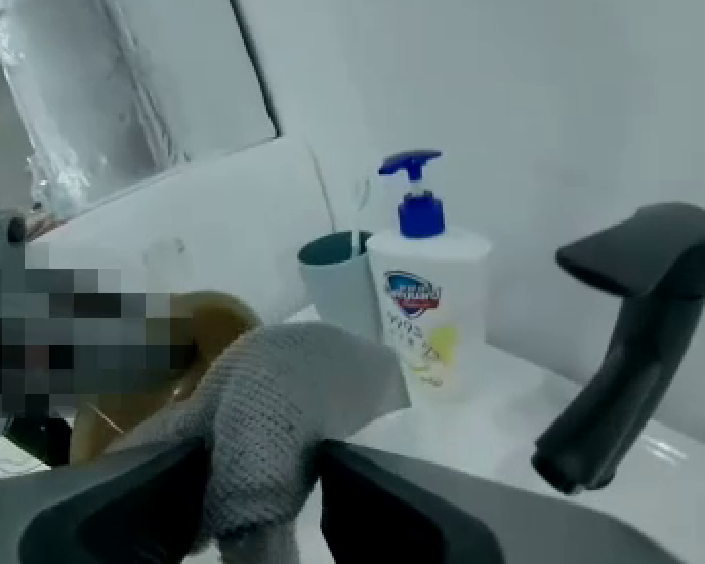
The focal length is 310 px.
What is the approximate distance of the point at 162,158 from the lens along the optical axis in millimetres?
383

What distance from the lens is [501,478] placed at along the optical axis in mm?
204

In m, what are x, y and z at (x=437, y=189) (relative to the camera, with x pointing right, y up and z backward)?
(0.090, 0.094, -0.322)

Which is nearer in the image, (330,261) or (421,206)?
(421,206)

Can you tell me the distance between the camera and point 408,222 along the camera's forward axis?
0.218 metres

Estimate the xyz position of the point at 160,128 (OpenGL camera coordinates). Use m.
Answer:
(-0.271, 0.235, -0.369)

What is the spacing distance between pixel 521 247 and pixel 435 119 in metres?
0.141

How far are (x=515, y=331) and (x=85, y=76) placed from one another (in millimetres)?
629

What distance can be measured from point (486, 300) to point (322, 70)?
1.103 ft

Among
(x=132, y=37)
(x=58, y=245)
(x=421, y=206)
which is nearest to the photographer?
(x=421, y=206)

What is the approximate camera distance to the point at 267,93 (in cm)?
46.1

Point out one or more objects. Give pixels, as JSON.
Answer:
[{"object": "grey cloth", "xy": [275, 411]}]

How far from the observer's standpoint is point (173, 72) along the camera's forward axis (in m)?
0.358

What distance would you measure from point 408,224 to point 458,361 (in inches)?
4.40

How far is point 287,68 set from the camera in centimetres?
39.6

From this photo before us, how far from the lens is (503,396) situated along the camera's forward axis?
0.260m

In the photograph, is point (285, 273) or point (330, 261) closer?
point (330, 261)

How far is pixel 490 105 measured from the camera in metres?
0.241
